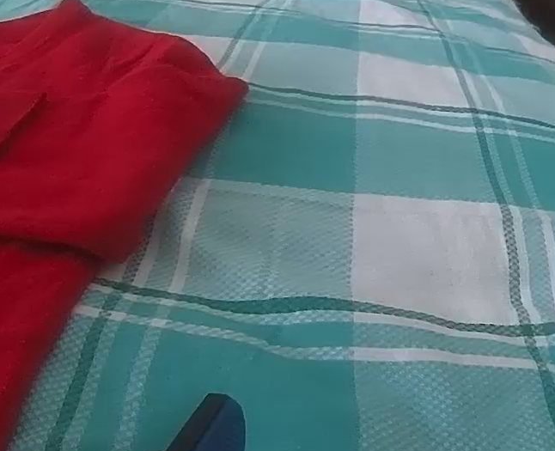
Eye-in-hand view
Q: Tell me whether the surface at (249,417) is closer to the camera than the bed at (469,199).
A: Yes
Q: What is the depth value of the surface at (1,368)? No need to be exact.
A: Around 16 cm.
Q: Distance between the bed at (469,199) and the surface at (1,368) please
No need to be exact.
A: roughly 23 cm
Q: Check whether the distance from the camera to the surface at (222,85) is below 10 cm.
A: No
